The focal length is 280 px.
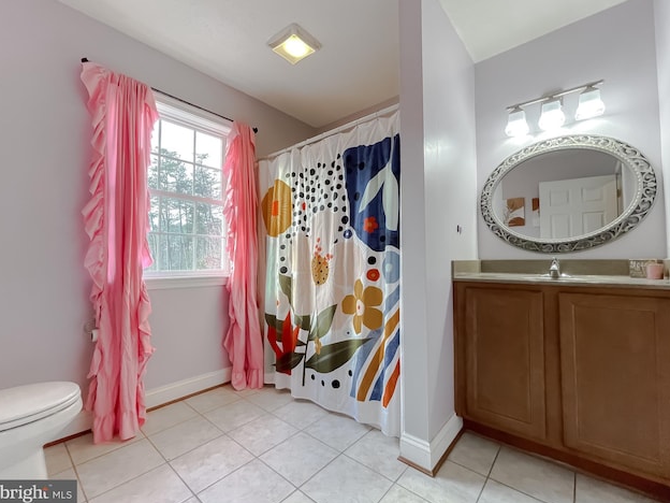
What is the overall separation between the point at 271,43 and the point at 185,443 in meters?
2.55

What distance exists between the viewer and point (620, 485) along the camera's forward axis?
4.11 feet

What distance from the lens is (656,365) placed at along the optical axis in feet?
3.72

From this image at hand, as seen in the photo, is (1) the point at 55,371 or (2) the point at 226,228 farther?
(2) the point at 226,228

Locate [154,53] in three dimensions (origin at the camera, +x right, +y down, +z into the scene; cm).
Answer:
(-130, -143, 200)

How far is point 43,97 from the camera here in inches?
61.8

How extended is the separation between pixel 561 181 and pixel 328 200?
151 centimetres

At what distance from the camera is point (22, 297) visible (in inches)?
59.0

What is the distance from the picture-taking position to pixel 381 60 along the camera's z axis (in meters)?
2.12

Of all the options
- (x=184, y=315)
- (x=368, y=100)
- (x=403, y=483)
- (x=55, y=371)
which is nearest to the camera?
(x=403, y=483)

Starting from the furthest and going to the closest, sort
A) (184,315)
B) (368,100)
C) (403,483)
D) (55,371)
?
(368,100)
(184,315)
(55,371)
(403,483)

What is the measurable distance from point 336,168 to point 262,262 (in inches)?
42.4

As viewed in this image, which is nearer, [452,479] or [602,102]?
[452,479]

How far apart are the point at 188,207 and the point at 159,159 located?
388 mm

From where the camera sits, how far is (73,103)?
5.48 ft

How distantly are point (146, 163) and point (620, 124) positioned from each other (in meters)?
2.91

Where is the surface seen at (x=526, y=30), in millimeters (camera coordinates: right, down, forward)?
(1244, -1432, 1778)

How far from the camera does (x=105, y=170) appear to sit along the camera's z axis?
1.65 meters

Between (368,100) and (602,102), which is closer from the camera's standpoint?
(602,102)

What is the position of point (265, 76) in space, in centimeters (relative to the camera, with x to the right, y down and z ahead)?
(-57, -144, 229)

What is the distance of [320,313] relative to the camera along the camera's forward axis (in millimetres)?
2013

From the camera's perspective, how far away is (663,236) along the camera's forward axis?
147cm

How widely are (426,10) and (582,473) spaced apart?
244 centimetres
